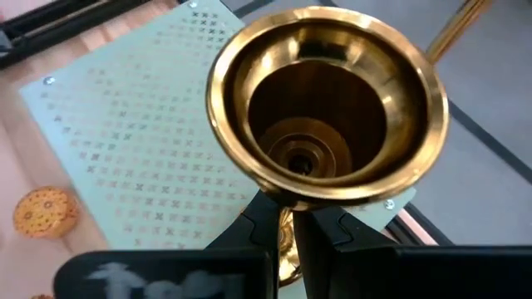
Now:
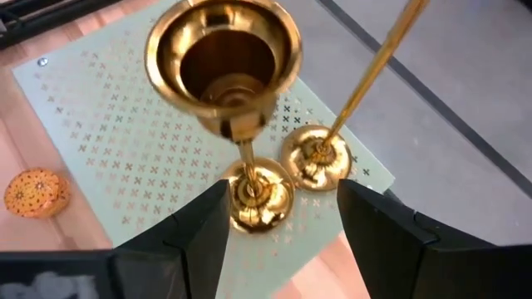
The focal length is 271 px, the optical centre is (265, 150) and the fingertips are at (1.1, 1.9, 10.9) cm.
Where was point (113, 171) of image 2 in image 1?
[123, 192]
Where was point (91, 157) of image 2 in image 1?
[100, 177]
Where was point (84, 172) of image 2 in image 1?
[93, 192]
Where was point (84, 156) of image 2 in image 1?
[93, 176]
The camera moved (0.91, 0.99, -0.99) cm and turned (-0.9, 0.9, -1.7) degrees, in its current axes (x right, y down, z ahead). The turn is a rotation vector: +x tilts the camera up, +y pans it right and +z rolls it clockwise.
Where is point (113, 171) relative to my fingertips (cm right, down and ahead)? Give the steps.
In image 1: (123, 192)
Lens distortion: small
With the camera's turn undone = (123, 192) rotated by (0.9, -0.9, 1.7) degrees = (117, 184)
Disparity in y = 184 - 171 = 13 px
Pixels from centre = 184 - 150 = 34 px
Depth = (focal length × move down - pixels from centre × move ahead) / disparity = (271 × 0.99 - 34 × (-0.99)) / 13 = (268.29 - (-33.66)) / 13 = 301.95 / 13 = 23.2 cm
Right of the camera = (x - centre x) × depth / focal length = (113 - 265) × 23.2 / 271 = -13.0 cm
Down from the camera = (y - centre y) × depth / focal length = (171 - 150) × 23.2 / 271 = 1.8 cm
From the fingertips = (right, down, depth) - fingertips = (-13.0, 1.8, 23.2) - (1.1, 1.9, 10.9) = (-14.1, -0.1, 12.3) cm
Would the fingertips close on that exact spot? no
